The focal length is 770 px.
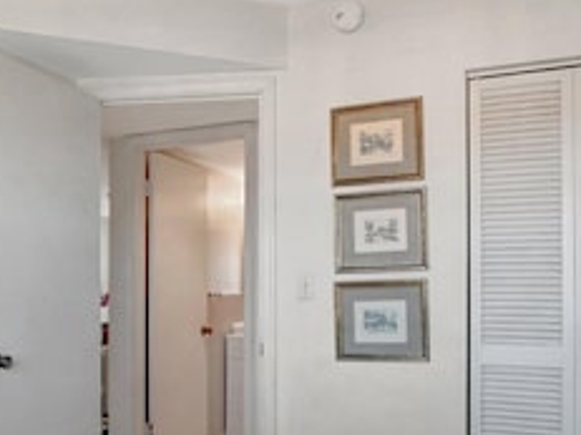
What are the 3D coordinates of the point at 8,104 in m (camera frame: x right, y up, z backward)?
(-1.11, 0.44, -2.96)

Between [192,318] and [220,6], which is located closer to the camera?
[220,6]

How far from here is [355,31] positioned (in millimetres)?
3395

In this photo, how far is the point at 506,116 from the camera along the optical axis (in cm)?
318

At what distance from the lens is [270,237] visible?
11.4 ft

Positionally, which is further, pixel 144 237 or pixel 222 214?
pixel 222 214

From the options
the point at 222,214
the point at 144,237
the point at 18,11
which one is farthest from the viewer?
the point at 222,214

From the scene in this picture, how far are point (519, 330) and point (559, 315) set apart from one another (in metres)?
0.16

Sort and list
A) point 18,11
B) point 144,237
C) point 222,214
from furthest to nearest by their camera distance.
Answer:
point 222,214 > point 144,237 > point 18,11

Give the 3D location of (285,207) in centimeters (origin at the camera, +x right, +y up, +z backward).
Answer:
(-3, 4, -344)

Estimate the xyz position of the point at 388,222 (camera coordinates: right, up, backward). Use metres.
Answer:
(0.40, -0.03, -3.27)

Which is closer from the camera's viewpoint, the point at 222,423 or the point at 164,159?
the point at 164,159

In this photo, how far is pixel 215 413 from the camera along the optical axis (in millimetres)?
6027

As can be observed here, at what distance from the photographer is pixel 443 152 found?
323 centimetres

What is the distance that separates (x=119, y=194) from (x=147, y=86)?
151 centimetres

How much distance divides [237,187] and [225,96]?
2.79m

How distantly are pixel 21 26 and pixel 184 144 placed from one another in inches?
76.4

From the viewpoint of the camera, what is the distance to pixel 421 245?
10.6 ft

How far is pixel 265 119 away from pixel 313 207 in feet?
1.53

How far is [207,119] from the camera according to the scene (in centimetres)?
459

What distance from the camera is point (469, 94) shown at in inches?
128

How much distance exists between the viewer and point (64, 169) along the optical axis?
3307 mm

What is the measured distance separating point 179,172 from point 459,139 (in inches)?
98.6
